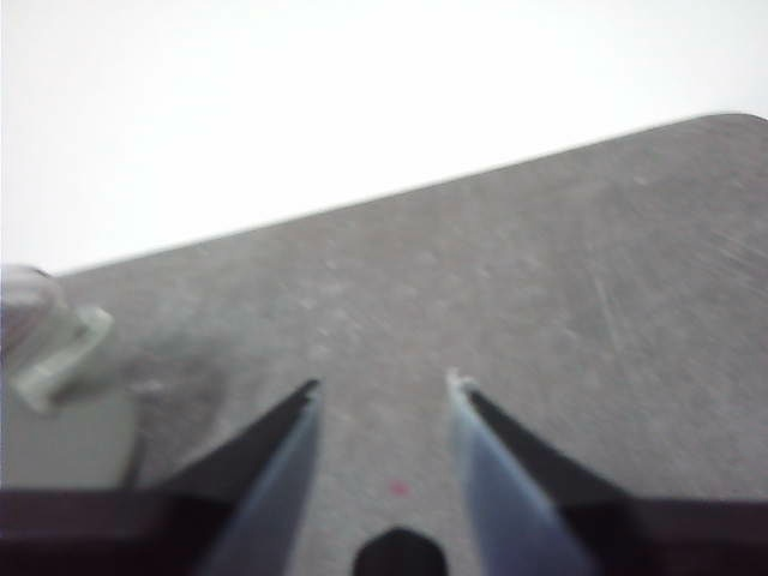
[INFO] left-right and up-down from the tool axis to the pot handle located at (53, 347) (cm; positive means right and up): [-20.1, -7.8]
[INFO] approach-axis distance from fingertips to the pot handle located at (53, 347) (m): 0.172
